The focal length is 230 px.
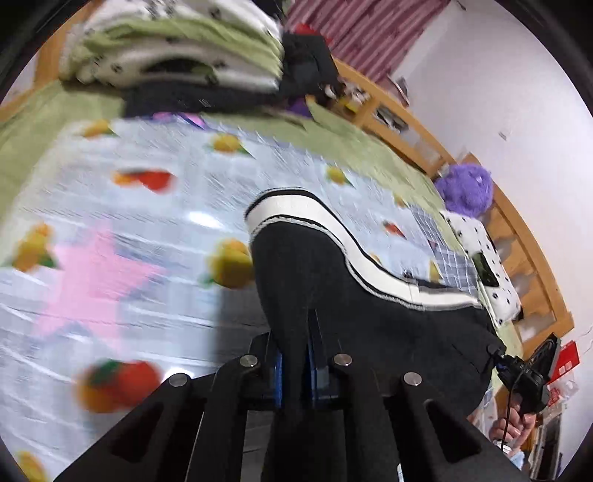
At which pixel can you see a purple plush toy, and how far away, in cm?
(467,190), 99.5 cm

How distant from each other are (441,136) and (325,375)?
2067 millimetres

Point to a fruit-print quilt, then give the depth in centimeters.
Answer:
(122, 230), 18.6 centimeters

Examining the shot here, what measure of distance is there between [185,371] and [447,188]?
1504 mm

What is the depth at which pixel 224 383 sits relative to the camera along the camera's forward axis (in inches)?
2.53

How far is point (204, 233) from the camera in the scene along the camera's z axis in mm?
236

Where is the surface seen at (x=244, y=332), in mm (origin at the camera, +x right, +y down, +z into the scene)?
(-44, 69, 199)

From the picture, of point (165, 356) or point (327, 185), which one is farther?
point (327, 185)

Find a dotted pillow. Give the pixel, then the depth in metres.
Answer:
(478, 248), 0.845 metres

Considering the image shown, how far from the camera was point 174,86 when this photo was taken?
32.7 centimetres

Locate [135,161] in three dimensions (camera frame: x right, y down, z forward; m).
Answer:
(-0.213, -0.129, 0.235)

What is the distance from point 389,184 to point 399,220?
22.3cm

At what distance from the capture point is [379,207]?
509 millimetres

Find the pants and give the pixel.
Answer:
(333, 289)

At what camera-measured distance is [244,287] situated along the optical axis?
226mm

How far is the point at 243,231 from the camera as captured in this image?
0.867 ft

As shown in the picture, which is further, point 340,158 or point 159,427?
point 340,158

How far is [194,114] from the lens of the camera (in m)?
0.369

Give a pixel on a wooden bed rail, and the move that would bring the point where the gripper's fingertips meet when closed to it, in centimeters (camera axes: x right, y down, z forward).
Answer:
(418, 125), offset (66.2, -72.4, 79.0)

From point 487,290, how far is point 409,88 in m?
2.127

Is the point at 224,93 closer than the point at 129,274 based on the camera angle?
No

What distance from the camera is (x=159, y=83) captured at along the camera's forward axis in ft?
1.025
